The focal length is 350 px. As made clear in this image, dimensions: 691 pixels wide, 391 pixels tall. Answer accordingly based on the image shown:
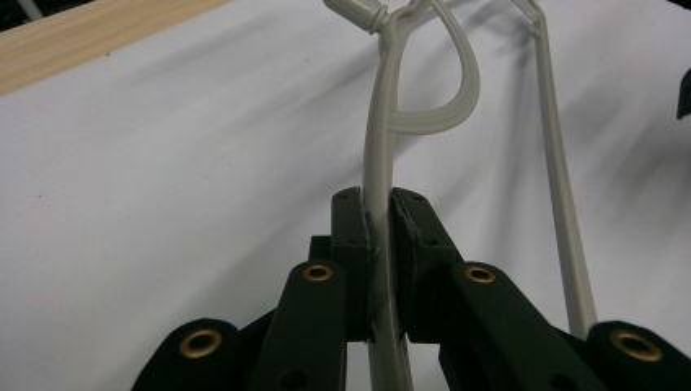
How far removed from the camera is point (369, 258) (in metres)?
0.081

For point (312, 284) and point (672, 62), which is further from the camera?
point (672, 62)

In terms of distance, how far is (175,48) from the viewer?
228 millimetres

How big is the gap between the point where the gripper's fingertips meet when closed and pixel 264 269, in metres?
0.065

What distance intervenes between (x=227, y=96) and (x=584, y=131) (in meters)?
0.219

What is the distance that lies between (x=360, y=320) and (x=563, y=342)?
40 mm

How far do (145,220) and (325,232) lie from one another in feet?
0.270

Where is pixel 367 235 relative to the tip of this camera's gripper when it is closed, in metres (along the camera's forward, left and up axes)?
(-0.028, 0.005, -0.003)

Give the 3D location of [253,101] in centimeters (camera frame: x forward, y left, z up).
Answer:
(20.7, 5.3, 5.5)

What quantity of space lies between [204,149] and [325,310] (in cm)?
14.9

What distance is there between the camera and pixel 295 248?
0.159m

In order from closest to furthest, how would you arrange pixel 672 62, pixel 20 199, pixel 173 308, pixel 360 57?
1. pixel 173 308
2. pixel 20 199
3. pixel 360 57
4. pixel 672 62

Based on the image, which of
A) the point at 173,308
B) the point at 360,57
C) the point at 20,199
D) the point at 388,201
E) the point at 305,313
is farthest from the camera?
the point at 360,57

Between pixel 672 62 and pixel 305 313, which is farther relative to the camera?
pixel 672 62

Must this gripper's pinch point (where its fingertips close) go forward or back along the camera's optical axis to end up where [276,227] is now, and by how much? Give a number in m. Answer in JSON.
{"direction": "forward", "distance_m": 0.051}

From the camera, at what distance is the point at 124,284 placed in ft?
0.473

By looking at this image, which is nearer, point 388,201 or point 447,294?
point 447,294

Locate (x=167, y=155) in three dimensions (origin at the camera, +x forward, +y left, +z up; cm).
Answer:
(18.1, 9.1, 2.0)

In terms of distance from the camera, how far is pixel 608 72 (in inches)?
10.03

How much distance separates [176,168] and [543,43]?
0.271 meters

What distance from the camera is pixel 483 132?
0.209 meters

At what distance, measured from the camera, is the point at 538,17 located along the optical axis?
0.932 ft

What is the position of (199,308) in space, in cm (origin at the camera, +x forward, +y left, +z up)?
(14.1, 5.8, -4.6)

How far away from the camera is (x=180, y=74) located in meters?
0.215

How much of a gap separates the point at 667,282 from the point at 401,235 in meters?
0.161

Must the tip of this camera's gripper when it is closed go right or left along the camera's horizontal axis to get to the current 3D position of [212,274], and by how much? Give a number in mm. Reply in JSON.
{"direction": "left", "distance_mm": 66}

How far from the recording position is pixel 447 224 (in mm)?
173
